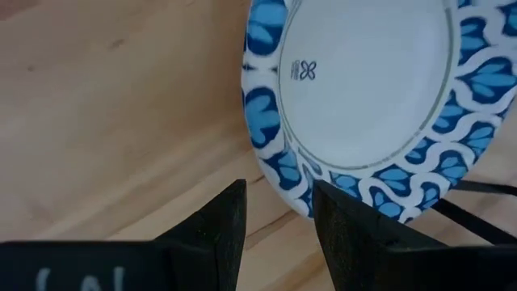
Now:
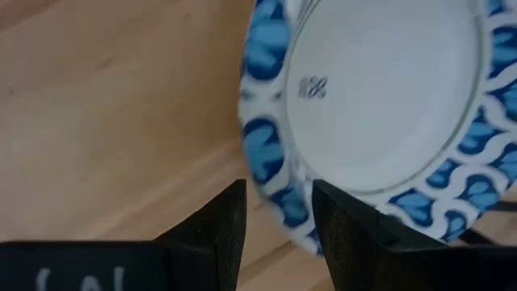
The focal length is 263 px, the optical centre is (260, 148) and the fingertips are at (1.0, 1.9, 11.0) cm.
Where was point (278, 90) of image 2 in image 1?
[275, 64]
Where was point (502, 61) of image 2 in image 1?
[469, 49]
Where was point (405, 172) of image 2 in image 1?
[387, 150]
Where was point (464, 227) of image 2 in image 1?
[437, 197]
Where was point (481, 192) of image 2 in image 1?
[452, 166]
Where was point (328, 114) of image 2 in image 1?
[317, 94]
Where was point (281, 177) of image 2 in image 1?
[277, 143]
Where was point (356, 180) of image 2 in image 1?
[344, 156]
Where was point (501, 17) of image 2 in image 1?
[469, 9]
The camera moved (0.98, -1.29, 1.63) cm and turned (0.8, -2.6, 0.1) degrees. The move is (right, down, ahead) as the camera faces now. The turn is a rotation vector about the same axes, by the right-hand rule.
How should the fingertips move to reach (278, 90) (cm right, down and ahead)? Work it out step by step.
Match in image 1: (275, 64)
Lens distortion: small
With the camera's turn undone = (275, 64) rotated by (-0.8, 2.6, -0.1) degrees = (287, 68)
Shift in y = 68 − 90 = -22 px
Pixels from centre = 68 − 148 = -80 px
Depth = (focal length × move down − pixels from centre × move ahead) / shift = (263 × (-1.29) − (-80) × 1.63) / (-22) = (-339.27 − (-130.4)) / (-22) = -208.87 / (-22) = 9.5 cm
Right of the camera = (x − centre x) × depth / focal length = (278 − 260) × 9.5 / 263 = 0.7 cm
Down from the camera = (y − centre y) × depth / focal length = (90 − 148) × 9.5 / 263 = -2.1 cm
From the fingertips = (right, down, depth) − fingertips = (0.7, -2.1, 9.5) − (1.0, 1.9, 11.0) = (-0.3, -4.0, -1.5) cm
Between the fingers? no
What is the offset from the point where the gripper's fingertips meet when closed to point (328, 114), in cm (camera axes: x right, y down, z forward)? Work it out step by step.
Match in image 1: (317, 94)
Lens distortion: small
With the camera's turn undone = (317, 94) rotated by (-0.8, 2.6, -0.1) degrees = (329, 97)
Shift in y = 97 − 114 = -17 px
Pixels from centre = 97 − 148 = -51 px
Depth = (focal length × move down − pixels from centre × move ahead) / shift = (263 × (-1.29) − (-51) × 1.63) / (-17) = (-339.27 − (-83.13)) / (-17) = -256.14 / (-17) = 15.1 cm
Right of the camera = (x − centre x) × depth / focal length = (328 − 260) × 15.1 / 263 = 3.9 cm
Down from the camera = (y − centre y) × depth / focal length = (114 − 148) × 15.1 / 263 = -2.0 cm
From the fingertips = (right, down, depth) − fingertips = (3.9, -2.0, 15.1) − (1.0, 1.9, 11.0) = (2.9, -3.9, 4.1) cm
Between the fingers? no
